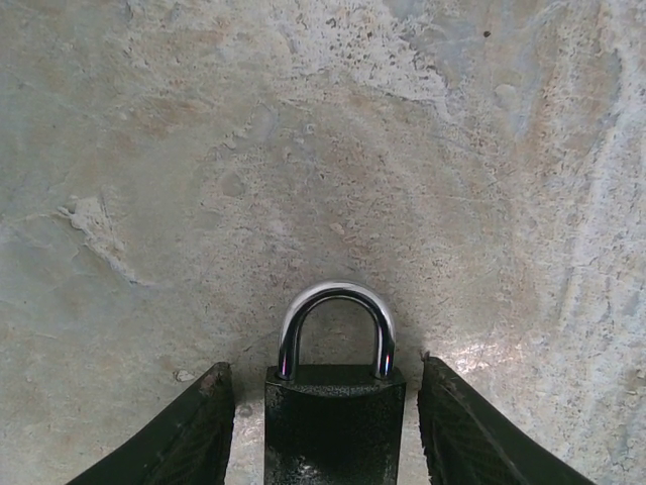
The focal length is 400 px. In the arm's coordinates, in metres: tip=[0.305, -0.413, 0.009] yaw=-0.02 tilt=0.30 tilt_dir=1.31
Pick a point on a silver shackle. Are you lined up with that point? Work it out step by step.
Silver shackle: pixel (335, 288)
Spot straight below the gripper: (327, 380)
Gap right in the picture ≈ 0.003 m
Gap up in the picture ≈ 0.023 m
Picture right, in the arm's axes = (cos(yaw), sin(yaw)) = (cos(-0.02), sin(-0.02)) = (1.000, -0.020)
Picture up, in the arm's axes = (-sin(yaw), cos(yaw)) = (0.020, 1.000)
Move = gap right × picture right + gap up × picture up = 0.003 × (1.000, -0.020) + 0.023 × (0.020, 1.000) = (0.003, 0.023) m
Target = tip + move = (0.305, -0.413) + (0.003, 0.023) = (0.308, -0.390) m
Length of the move = √(0.003² + 0.023²) = 0.023 m
Lined up (within 0.02 m)? 0.023 ≥ 0.02, so no
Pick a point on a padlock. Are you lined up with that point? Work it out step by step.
Padlock: pixel (333, 416)
Spot straight below the gripper: (327, 380)
Gap right in the picture ≈ 0.001 m
Gap up in the picture ≈ -0.002 m
Picture right, in the arm's axes = (cos(yaw), sin(yaw)) = (cos(-0.02), sin(-0.02)) = (1.000, -0.020)
Picture up, in the arm's axes = (-sin(yaw), cos(yaw)) = (0.020, 1.000)
Move = gap right × picture right + gap up × picture up = 0.001 × (1.000, -0.020) + (-0.002) × (0.020, 1.000) = (0.001, -0.002) m
Target = tip + move = (0.305, -0.413) + (0.001, -0.002) = (0.306, -0.415) m
Length of the move = √(0.001² + (-0.002)²) = 0.002 m
Lined up (within 0.02 m)? 0.002 < 0.02, so yes
